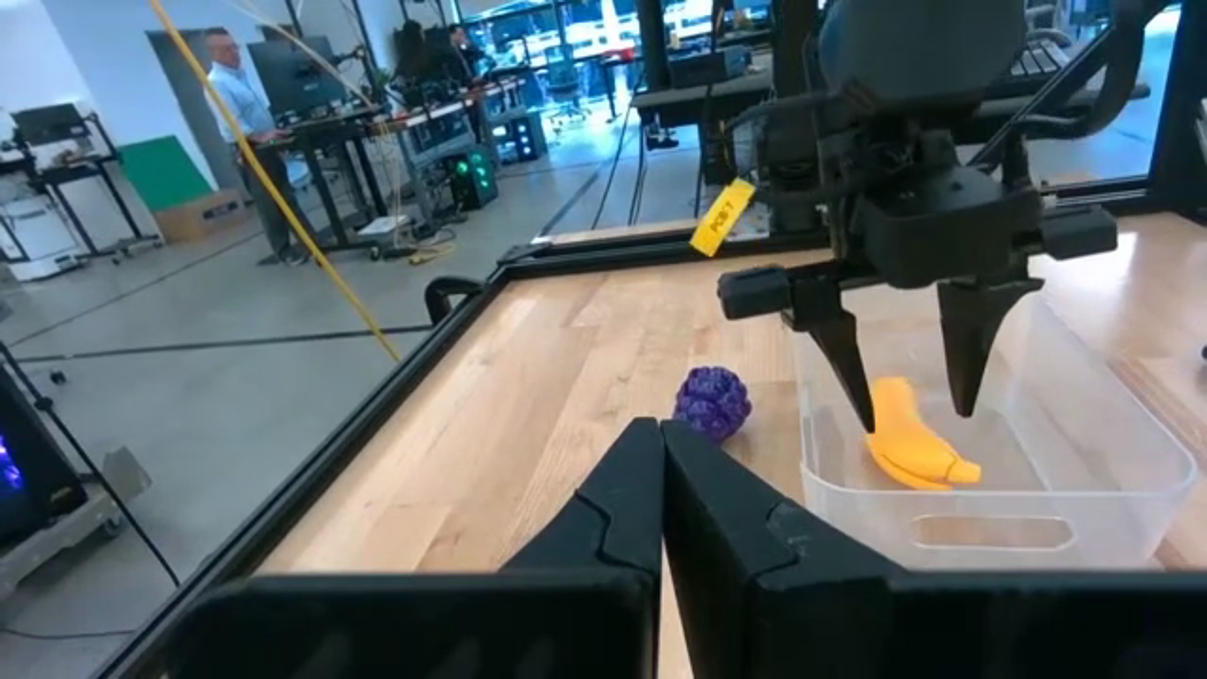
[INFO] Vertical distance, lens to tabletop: 0.265 m.
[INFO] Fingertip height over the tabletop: 0.194 m.
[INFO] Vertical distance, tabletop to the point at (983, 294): 0.117 m.
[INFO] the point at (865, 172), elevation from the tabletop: 0.180 m.
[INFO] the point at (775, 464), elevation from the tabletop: 0.000 m.
